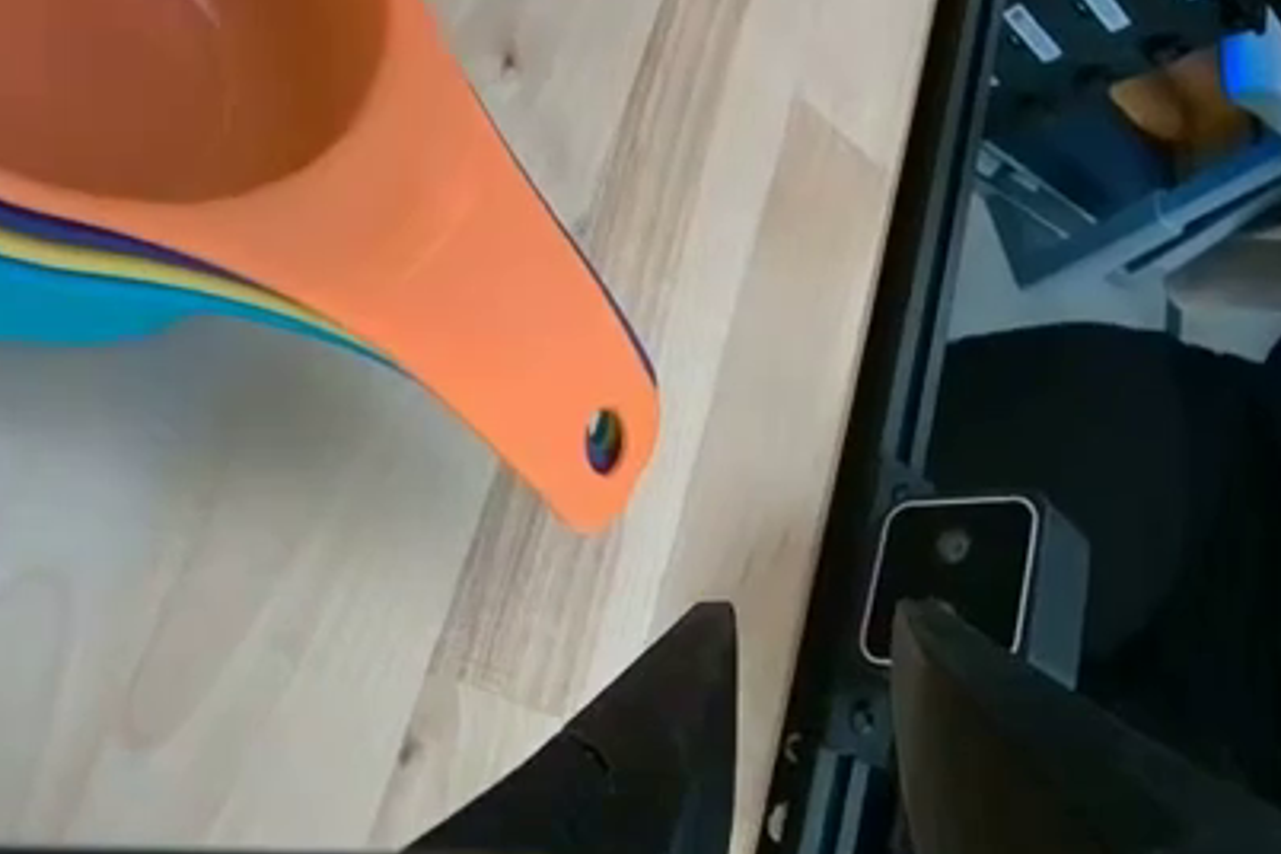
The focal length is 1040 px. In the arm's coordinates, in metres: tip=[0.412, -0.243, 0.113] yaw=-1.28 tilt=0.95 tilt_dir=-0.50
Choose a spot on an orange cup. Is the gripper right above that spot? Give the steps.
Orange cup: pixel (135, 49)
Going straight down, the gripper lands at: (331, 680)
Error right in the picture ≈ -0.053 m
Error up in the picture ≈ 0.092 m
Picture right, in the arm's axes = (cos(yaw), sin(yaw)) = (cos(-1.28), sin(-1.28)) = (0.287, -0.958)
Picture up, in the arm's axes = (-sin(yaw), cos(yaw)) = (0.958, 0.287)
Move = error right * picture right + error up * picture up = -0.053 * (0.287, -0.958) + 0.092 * (0.958, 0.287) = (0.073, 0.077) m
Goal = tip + move = (0.412, -0.243) + (0.073, 0.077) = (0.485, -0.166) m
Length of the move = sqrt(0.073^2 + 0.077^2) = 0.106 m
Lined up (within 0.02 m)? 0.106 >= 0.02, so no
